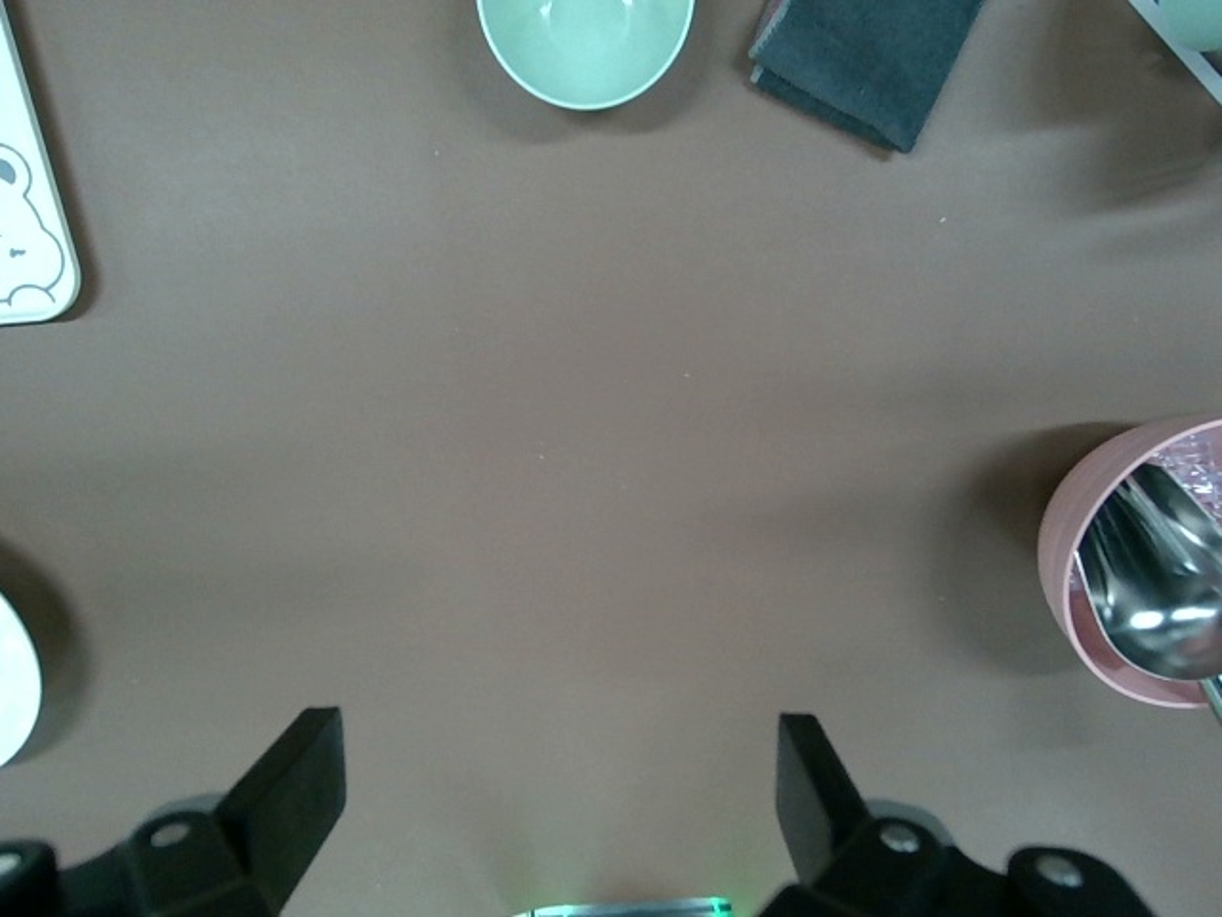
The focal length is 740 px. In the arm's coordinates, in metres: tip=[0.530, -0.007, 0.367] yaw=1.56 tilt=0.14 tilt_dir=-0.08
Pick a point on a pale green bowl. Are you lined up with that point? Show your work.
Pale green bowl: at (583, 56)
Going straight down, the gripper lands at: (599, 415)
Gap right in the picture ≈ -0.005 m
Gap up in the picture ≈ 0.228 m
Picture right, in the arm's axes = (cos(yaw), sin(yaw)) = (cos(1.56), sin(1.56)) = (0.011, 1.000)
Picture up, in the arm's axes = (-sin(yaw), cos(yaw)) = (-1.000, 0.011)
Move = gap right · picture right + gap up · picture up = -0.005 · (0.011, 1.000) + 0.228 · (-1.000, 0.011) = (-0.228, -0.002) m
Target = tip + move = (0.530, -0.007) + (-0.228, -0.002) = (0.302, -0.009) m
Distance to move = √((-0.228)² + (-0.002)²) = 0.228 m
Lined up (within 0.02 m)? 0.228 ≥ 0.02, so no
